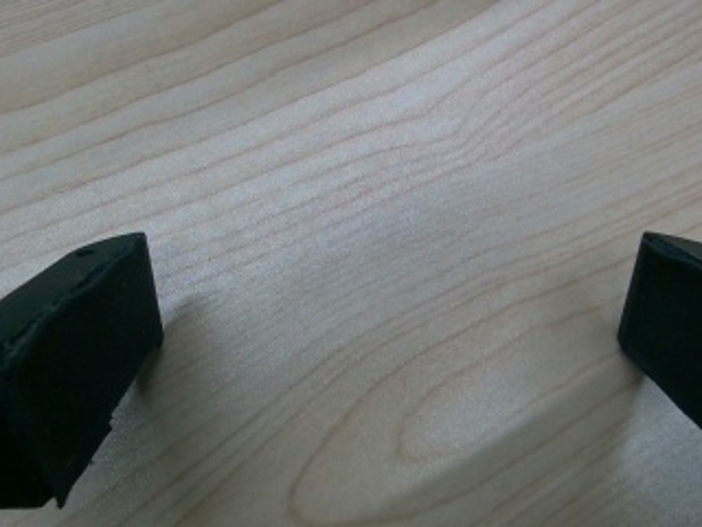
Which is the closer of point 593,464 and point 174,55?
point 593,464

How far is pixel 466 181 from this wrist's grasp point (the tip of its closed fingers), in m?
0.027

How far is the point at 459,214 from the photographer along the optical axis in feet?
0.357

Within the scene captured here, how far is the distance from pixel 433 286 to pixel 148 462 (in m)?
0.066

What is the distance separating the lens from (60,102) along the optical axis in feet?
0.391

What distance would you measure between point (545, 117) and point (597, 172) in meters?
0.019

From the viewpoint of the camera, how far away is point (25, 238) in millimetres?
106

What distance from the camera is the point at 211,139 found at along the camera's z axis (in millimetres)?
116

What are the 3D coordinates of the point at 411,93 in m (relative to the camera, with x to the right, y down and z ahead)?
(0.015, -0.043, 0.121)

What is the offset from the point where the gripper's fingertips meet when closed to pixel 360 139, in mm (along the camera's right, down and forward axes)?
(-9, -32, 5)

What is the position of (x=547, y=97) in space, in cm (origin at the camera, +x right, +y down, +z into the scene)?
(5.1, -4.3, 12.2)

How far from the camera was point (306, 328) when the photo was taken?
99mm

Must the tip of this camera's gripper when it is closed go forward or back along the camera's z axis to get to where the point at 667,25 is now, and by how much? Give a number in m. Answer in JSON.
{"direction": "forward", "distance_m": 0.020}

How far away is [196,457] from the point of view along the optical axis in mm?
90

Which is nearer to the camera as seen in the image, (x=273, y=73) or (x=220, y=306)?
(x=220, y=306)

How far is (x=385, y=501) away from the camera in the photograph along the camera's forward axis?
8.7cm

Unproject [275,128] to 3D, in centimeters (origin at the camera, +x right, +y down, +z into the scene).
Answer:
(-1.8, -3.3, 11.7)

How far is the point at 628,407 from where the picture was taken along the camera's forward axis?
93 mm

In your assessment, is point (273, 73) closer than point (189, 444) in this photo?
No

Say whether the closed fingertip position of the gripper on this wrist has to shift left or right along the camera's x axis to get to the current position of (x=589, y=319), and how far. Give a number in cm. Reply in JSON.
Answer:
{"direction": "right", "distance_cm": 3.9}

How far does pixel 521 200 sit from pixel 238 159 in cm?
6.7

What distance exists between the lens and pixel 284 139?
11.6cm

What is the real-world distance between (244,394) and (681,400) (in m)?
0.076

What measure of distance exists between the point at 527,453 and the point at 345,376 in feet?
0.124
